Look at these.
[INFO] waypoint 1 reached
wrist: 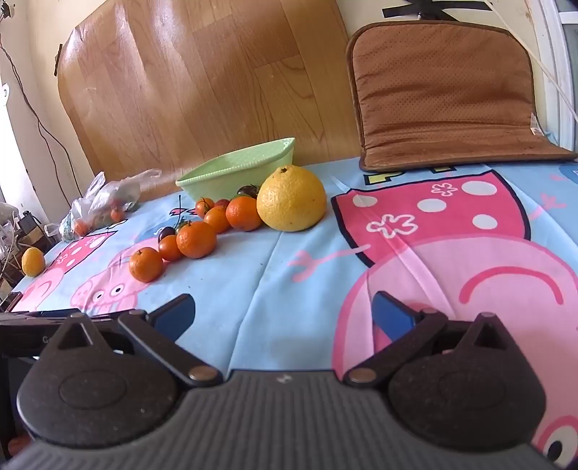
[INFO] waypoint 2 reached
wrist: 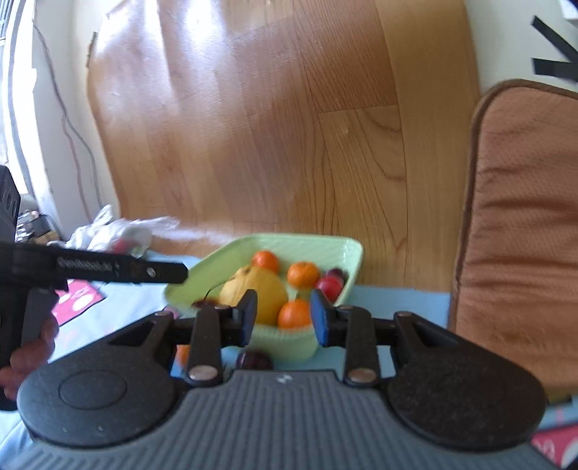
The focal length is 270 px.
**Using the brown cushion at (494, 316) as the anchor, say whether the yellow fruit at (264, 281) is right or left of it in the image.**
left

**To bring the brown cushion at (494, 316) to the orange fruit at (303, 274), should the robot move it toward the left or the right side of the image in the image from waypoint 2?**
left

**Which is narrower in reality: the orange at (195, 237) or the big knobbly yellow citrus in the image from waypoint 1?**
orange

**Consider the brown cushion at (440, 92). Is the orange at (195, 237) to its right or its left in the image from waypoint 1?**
left

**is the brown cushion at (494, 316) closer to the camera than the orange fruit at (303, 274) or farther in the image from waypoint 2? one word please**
closer

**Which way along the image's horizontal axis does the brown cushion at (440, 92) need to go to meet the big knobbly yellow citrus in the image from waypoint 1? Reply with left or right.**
left

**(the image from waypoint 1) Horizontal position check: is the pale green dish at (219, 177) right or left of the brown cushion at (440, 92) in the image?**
left

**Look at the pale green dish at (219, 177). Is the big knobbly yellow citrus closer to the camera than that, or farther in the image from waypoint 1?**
closer

